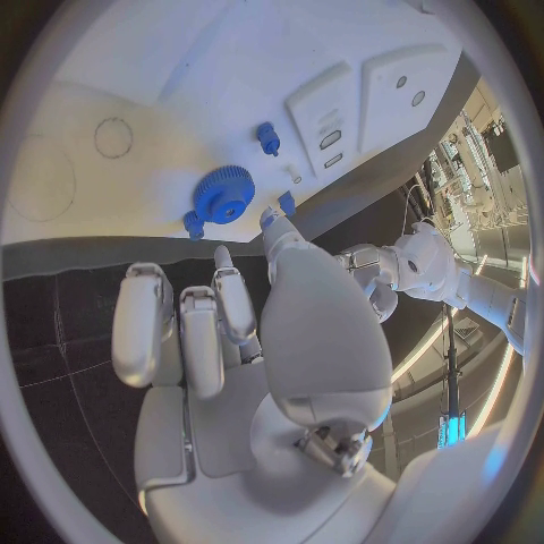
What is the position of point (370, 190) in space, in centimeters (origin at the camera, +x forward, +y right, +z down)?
(34.4, 28.5, -18.0)

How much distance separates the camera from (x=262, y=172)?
144mm

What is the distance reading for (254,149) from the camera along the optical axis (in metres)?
0.112

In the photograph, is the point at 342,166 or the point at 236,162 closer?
the point at 236,162

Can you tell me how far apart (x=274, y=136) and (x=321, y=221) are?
0.379 m

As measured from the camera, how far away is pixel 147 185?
8.7 cm

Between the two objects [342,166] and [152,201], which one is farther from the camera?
[342,166]

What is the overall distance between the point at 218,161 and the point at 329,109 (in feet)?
0.312

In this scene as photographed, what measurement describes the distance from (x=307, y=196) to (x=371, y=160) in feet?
0.405

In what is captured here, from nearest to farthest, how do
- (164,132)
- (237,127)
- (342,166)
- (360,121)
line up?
(164,132) → (237,127) → (360,121) → (342,166)

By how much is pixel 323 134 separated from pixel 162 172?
0.443 feet

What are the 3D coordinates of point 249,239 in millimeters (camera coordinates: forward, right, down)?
(307, -35, -53)

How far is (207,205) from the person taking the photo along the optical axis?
0.126m

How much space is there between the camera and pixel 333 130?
0.360ft

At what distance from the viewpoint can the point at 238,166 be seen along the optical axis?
0.399 ft

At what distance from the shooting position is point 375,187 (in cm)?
33.2

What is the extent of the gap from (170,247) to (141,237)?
55 millimetres

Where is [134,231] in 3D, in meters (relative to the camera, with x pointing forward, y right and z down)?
(0.117, -0.133, -0.032)

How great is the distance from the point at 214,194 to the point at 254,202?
0.078 m

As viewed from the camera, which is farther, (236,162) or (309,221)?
(309,221)

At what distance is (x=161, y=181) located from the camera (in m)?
0.092

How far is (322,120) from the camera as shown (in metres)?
0.097

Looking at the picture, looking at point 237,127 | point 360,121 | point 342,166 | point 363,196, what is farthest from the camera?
point 363,196
